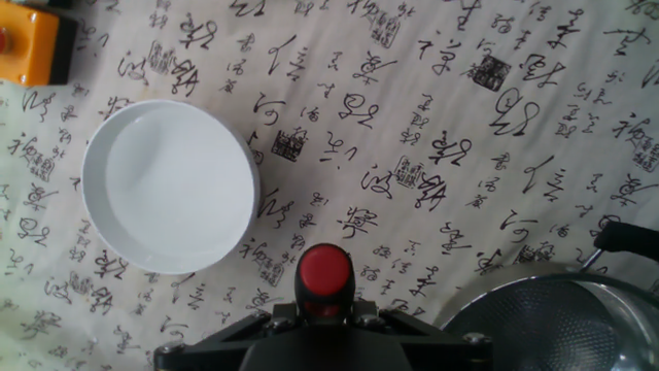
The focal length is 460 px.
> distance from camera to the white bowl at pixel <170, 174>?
I'd estimate 53.1 centimeters.
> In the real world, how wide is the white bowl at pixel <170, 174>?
17.9 centimeters, roughly.
